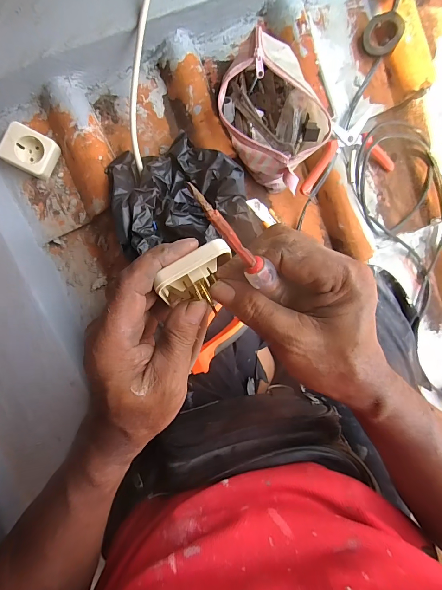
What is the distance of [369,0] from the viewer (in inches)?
20.55

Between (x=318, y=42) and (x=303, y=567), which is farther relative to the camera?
(x=318, y=42)

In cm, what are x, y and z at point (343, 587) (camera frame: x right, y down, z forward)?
(7.0, 16.7, 19.2)

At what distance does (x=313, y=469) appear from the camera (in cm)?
28.9

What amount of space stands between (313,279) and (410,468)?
0.187 metres

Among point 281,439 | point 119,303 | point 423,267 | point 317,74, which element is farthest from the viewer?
point 423,267

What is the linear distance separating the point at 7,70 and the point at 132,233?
0.853 feet

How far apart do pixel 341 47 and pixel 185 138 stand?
0.314m

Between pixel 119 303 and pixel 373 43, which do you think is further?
pixel 373 43

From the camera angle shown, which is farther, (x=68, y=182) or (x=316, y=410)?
(x=68, y=182)

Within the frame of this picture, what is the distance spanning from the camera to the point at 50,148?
0.447 meters

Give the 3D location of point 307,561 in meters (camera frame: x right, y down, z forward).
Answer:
(0.056, 0.175, 0.218)

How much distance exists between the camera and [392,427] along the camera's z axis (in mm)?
237

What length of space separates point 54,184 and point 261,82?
0.357 metres

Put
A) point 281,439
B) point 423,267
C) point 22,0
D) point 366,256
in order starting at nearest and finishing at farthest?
point 281,439 → point 22,0 → point 366,256 → point 423,267

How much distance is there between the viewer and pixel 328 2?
0.510 metres

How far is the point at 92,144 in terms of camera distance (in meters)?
0.453

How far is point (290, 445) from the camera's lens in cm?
32.1

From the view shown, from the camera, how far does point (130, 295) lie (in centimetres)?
19.6

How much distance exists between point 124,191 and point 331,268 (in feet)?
1.116

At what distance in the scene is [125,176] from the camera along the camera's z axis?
0.464 m

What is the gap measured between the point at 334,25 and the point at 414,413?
0.603 metres

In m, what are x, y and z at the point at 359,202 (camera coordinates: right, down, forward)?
(0.233, -0.157, 0.542)
